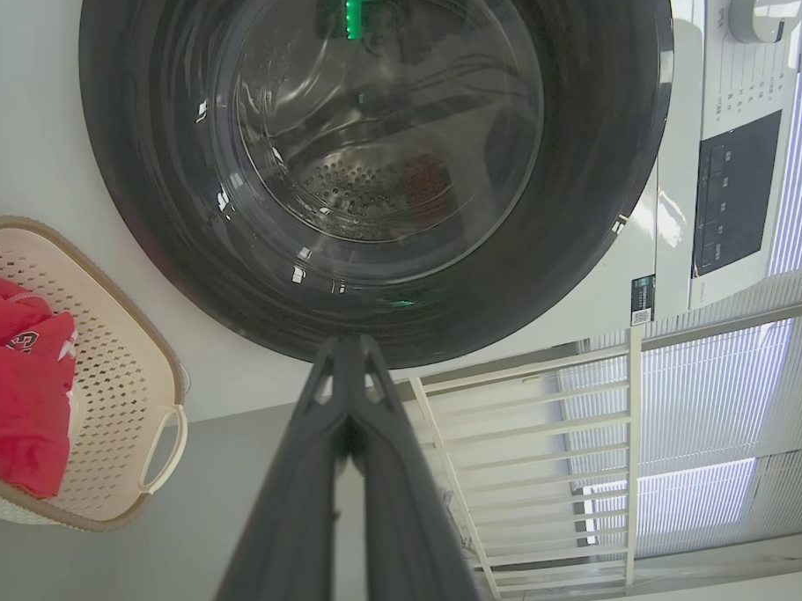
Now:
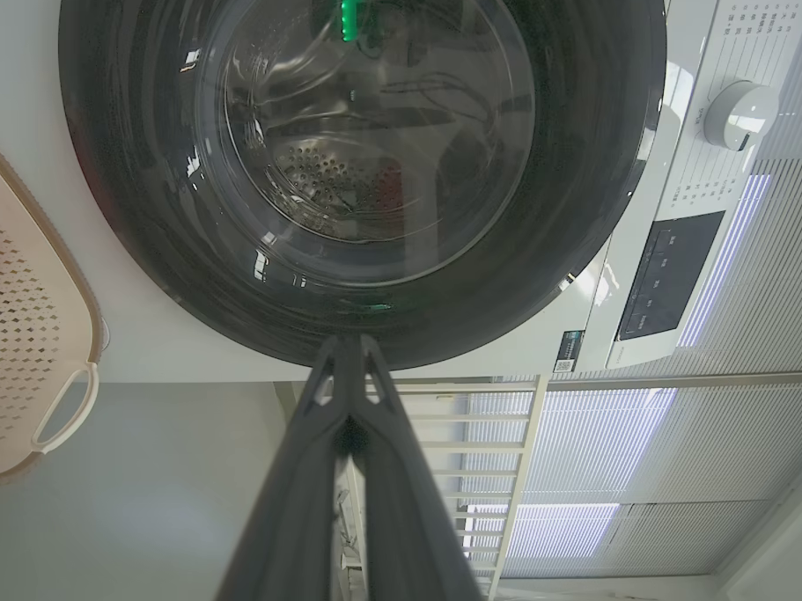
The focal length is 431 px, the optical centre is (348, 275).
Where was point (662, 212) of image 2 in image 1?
[708, 129]
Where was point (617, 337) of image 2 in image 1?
[694, 273]
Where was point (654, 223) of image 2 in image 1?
[702, 142]
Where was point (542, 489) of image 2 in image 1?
[662, 457]
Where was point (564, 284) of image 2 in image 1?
[617, 228]
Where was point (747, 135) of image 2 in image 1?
[782, 22]
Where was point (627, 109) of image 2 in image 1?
[637, 35]
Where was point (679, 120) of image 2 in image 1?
[699, 29]
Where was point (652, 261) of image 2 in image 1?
[712, 184]
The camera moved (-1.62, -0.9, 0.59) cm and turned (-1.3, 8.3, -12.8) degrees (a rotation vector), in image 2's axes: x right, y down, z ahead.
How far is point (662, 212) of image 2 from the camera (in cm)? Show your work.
Same point in image 1: (708, 129)
Lens distortion: too large to triangulate
Depth ~ 40.3 cm
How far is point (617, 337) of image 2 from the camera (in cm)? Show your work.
Same point in image 1: (694, 273)
Lens distortion: too large to triangulate
Depth ~ 49.0 cm
